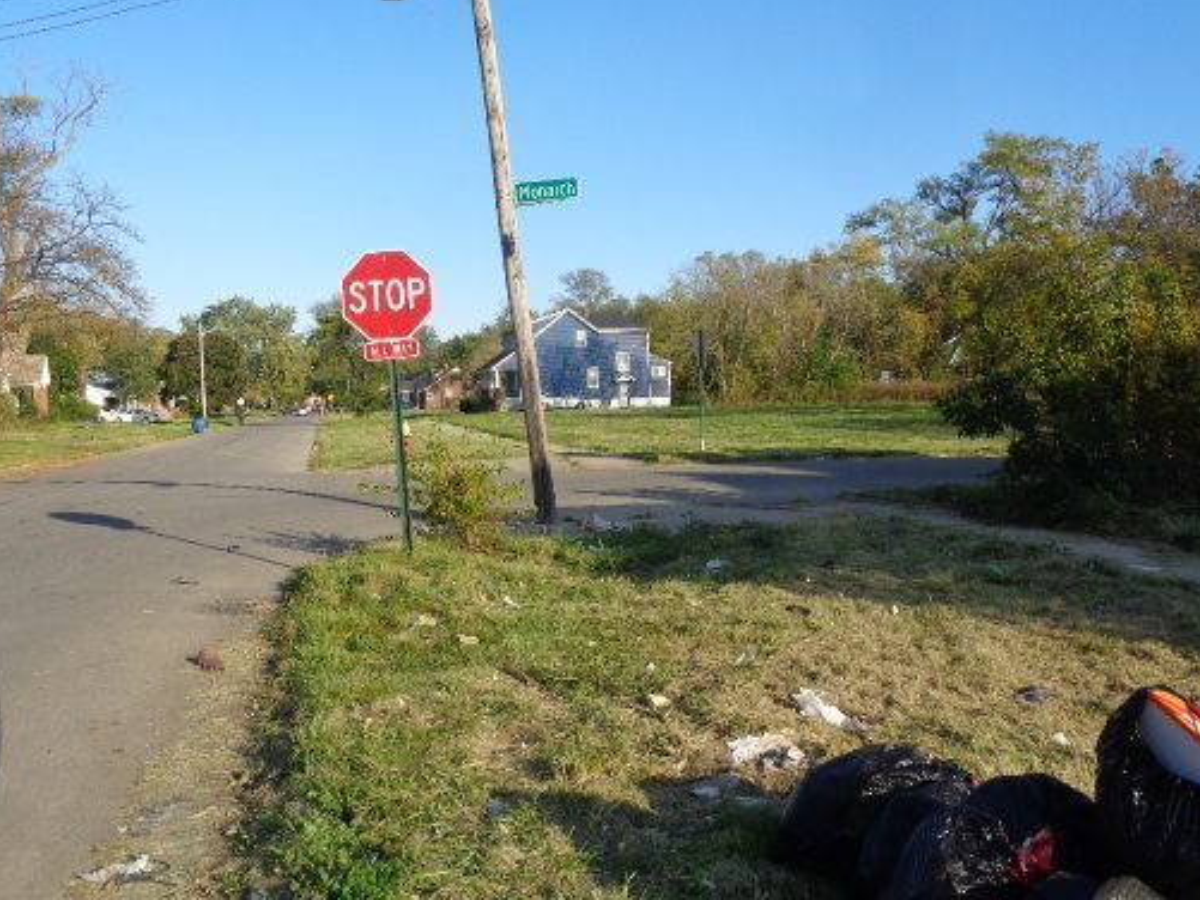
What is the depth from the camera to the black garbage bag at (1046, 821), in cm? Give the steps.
Edge pixels: (971, 802), (1093, 803)
Actual size parallel to the image plane ≈ 33.7 cm
Apparent size = √((1093 - 971)² + (803 - 802)²) = 122 px
Focal length ≈ 1200 px
Depth = focal length · actual size / apparent size = 1200 · 33.7 / 122 = 331.5 cm
